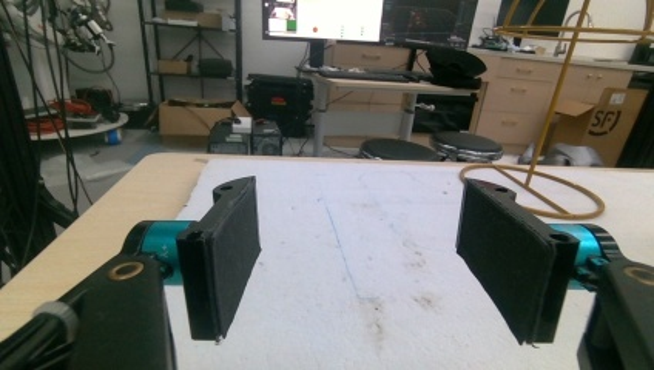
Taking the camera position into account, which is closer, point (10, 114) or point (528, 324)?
point (528, 324)

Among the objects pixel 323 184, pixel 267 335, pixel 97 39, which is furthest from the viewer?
pixel 97 39

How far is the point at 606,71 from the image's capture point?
9.121ft

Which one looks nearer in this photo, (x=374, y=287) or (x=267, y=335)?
(x=267, y=335)

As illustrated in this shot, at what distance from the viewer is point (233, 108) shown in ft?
8.07

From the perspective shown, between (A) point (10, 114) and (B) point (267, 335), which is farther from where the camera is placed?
(A) point (10, 114)

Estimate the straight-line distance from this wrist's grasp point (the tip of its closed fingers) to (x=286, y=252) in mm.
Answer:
151

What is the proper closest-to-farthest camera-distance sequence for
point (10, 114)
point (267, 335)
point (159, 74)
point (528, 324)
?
point (528, 324) → point (267, 335) → point (10, 114) → point (159, 74)

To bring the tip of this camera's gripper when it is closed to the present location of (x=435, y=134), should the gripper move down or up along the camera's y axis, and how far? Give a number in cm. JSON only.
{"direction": "up", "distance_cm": 24.3}

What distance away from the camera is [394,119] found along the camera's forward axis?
6.808 ft

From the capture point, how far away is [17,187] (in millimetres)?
901

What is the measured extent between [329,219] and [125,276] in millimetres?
247

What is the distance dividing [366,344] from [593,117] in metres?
3.10

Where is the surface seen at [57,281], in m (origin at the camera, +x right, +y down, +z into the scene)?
(-0.187, 0.067, 0.230)

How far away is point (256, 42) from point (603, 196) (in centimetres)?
290.3

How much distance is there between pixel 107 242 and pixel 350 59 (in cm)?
244.0

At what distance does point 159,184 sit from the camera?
1.267ft

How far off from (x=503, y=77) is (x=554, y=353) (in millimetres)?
2989

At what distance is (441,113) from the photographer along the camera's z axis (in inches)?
114.24

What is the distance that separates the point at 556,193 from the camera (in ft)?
1.35

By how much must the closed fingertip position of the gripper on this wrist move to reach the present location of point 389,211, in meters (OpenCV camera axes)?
(0.051, 0.019, 0.214)

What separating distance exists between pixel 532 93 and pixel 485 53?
57.8 cm

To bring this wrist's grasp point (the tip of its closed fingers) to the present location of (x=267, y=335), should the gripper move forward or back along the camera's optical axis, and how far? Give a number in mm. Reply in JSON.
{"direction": "forward", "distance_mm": 66}

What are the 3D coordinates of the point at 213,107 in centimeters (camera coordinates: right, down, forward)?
(-83.2, -56.7, 244.7)

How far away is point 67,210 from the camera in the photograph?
103.7 cm

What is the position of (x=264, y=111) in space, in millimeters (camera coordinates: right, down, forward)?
(-523, -606, 2788)

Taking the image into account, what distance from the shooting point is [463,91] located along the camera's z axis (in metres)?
1.65
